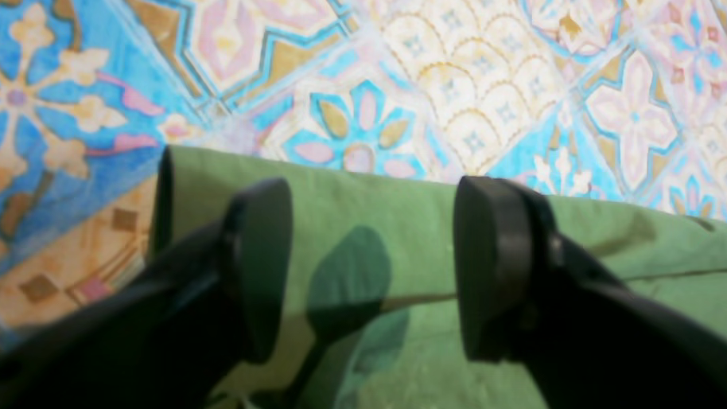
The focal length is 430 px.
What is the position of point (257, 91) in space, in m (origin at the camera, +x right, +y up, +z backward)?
(-0.043, 0.046, -0.184)

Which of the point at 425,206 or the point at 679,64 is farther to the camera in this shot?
the point at 679,64

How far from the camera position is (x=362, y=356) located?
0.15 meters

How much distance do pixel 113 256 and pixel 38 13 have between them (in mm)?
88

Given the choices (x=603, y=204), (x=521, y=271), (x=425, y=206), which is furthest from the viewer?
(x=603, y=204)

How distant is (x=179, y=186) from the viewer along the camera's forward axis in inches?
5.26

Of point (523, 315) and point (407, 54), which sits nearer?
point (523, 315)

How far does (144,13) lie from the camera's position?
172mm

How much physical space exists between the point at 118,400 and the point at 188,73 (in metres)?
0.14

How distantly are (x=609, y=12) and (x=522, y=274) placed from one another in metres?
0.27

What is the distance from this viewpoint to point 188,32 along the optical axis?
0.18 metres

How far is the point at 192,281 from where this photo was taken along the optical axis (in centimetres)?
7.9

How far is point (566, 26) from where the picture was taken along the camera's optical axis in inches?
10.16

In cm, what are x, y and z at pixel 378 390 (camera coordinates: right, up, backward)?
(0.6, -7.3, -16.5)

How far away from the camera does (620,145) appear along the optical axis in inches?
10.41

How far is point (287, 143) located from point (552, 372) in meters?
0.14

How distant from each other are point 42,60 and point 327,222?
11.2 centimetres

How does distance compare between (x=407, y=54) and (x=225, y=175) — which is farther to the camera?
(x=407, y=54)

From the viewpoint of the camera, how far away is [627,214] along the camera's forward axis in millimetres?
215

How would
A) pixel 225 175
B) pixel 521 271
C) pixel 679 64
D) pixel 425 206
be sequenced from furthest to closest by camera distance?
pixel 679 64 → pixel 425 206 → pixel 225 175 → pixel 521 271

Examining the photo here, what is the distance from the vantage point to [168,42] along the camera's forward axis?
0.571 feet

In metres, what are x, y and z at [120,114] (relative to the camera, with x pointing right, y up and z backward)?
(-0.088, 0.032, -0.164)

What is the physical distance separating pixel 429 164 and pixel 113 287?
0.14 metres
